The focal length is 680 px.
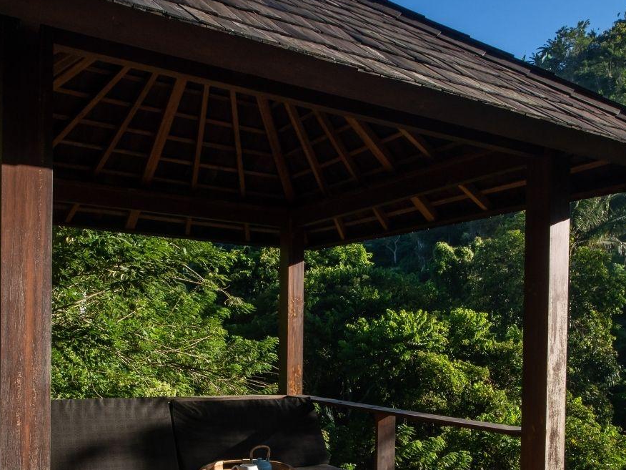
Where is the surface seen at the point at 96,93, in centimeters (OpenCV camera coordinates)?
(-134, -87, 420)

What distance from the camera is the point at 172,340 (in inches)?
372

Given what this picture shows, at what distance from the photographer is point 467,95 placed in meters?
2.73

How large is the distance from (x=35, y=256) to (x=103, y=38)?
73 cm

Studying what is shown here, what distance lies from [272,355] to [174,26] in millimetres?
11069

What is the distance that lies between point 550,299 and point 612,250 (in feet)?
88.1

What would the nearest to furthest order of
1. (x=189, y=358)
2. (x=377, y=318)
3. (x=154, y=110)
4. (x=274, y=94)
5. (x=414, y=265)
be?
(x=274, y=94) < (x=154, y=110) < (x=189, y=358) < (x=377, y=318) < (x=414, y=265)

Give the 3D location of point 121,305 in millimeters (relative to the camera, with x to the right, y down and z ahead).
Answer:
(-2506, 931, 8698)

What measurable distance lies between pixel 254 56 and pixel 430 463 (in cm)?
1091

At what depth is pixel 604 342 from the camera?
18.3m

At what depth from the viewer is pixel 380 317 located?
1744 cm

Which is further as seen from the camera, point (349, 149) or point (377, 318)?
point (377, 318)

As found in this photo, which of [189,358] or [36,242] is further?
[189,358]

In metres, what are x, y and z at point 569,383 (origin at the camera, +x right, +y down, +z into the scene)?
(6.71, 3.94, 17.98)

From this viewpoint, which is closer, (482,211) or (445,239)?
(482,211)

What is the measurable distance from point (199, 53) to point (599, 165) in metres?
2.42

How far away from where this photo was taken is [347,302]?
61.7 ft

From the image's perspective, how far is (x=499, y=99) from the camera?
9.53 feet

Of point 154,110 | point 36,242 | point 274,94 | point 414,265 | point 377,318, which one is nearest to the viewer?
point 36,242

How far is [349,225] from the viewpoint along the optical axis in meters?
5.78

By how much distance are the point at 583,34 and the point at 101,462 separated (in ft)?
164

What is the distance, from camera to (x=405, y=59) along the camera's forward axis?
291cm

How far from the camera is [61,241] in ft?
26.8
